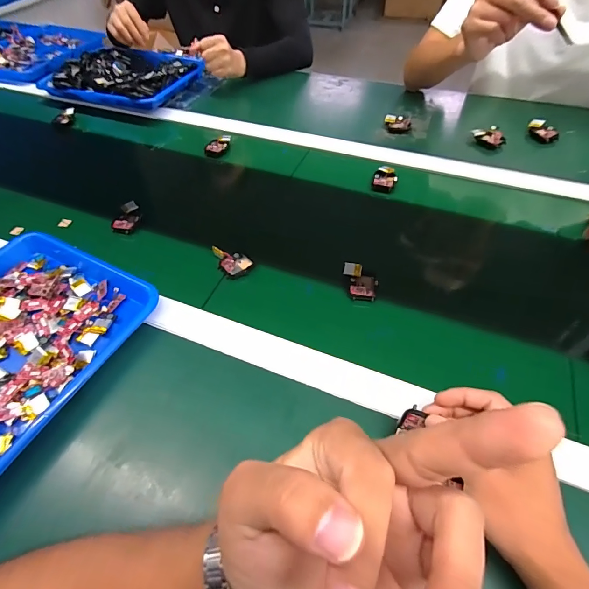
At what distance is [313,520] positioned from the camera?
11.9 cm

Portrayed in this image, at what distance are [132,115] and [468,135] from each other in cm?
65.8

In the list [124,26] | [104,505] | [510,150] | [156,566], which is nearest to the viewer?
[156,566]

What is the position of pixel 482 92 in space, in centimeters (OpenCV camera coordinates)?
(40.3, -43.7, 79.4)

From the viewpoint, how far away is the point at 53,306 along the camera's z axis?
1.373 ft

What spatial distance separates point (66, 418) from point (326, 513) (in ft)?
1.106

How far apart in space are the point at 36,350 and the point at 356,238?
0.671 meters

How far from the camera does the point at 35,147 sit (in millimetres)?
1145

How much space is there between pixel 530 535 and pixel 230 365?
0.283 m

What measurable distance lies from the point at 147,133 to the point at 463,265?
871 mm

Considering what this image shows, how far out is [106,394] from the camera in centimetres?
37.4

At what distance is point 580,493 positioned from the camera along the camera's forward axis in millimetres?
332

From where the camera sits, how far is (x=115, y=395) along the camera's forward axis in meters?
0.375

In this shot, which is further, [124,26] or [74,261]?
[124,26]

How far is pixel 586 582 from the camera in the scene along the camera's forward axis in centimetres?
24.8

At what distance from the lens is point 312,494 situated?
124 mm

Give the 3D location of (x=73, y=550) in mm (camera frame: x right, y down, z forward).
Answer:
(-128, 148, 207)

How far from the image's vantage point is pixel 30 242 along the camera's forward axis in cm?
47.2

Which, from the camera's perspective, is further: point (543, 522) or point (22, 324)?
point (22, 324)

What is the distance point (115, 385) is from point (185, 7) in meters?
1.020

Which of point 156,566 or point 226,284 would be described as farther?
point 226,284

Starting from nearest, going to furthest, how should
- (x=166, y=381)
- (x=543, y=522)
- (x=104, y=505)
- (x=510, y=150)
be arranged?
(x=543, y=522), (x=104, y=505), (x=166, y=381), (x=510, y=150)

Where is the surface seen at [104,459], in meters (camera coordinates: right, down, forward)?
(-0.180, 0.155, 0.338)
